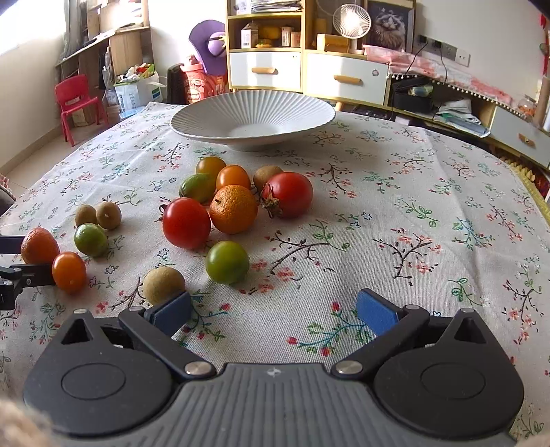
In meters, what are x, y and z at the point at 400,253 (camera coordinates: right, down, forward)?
(0.094, 0.015, 0.171)

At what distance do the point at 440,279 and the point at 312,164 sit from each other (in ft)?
0.558

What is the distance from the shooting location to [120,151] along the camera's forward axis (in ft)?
1.053

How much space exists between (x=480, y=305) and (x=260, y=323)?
152 millimetres

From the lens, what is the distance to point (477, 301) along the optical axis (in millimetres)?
132

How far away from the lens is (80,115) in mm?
1587

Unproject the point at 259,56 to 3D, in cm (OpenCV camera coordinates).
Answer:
(-6.5, -83.0, 99.0)

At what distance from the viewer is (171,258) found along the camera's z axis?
177mm

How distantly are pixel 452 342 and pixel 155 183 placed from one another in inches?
11.10

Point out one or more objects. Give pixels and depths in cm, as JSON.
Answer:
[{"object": "green round tomato", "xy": [227, 262], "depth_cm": 14.9}, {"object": "pale tan longan", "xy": [163, 285], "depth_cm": 14.0}]

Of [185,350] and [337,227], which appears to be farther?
[337,227]

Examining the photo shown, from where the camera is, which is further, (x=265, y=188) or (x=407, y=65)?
(x=407, y=65)

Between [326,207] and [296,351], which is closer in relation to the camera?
[296,351]

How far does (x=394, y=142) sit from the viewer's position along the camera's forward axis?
0.322 m

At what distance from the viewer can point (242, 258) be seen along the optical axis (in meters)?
0.153

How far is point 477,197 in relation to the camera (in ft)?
0.729

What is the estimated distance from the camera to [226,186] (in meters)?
0.187

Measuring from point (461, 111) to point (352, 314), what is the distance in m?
1.229
